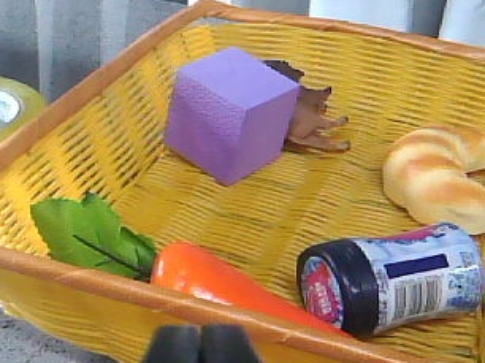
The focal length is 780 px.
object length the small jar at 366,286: 3.6 in.
